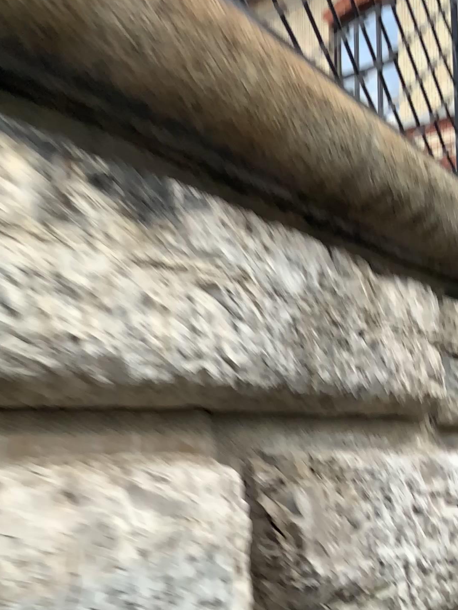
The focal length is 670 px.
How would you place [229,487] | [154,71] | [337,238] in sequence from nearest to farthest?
[154,71] → [229,487] → [337,238]

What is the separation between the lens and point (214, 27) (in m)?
0.90

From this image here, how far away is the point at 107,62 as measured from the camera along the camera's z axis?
83cm

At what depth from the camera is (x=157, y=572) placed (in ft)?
2.66

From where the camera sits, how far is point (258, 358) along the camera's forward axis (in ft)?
3.46

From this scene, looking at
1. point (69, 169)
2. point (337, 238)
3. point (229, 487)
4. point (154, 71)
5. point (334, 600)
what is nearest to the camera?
point (69, 169)

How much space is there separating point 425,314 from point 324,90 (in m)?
0.70

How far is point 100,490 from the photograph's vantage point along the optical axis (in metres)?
0.78

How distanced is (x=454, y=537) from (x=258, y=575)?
66 centimetres

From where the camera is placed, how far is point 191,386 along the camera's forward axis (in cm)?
95

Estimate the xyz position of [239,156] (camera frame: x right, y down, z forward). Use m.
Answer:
(0.02, -0.25, 1.13)

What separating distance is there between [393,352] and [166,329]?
689 millimetres

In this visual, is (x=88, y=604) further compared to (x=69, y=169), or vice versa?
(x=69, y=169)

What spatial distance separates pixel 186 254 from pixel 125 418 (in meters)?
0.25

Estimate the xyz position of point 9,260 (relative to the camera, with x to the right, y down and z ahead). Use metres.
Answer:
(-0.24, -0.05, 0.72)

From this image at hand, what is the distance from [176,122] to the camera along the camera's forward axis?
1002 mm

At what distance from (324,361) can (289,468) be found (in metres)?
0.20

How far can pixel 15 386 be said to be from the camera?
2.49 feet

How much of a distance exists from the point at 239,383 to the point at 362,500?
0.42 metres

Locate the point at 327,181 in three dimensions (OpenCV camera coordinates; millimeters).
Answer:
(181, -226, 1234)

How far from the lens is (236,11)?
3.21 feet

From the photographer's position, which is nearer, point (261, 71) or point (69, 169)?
point (69, 169)
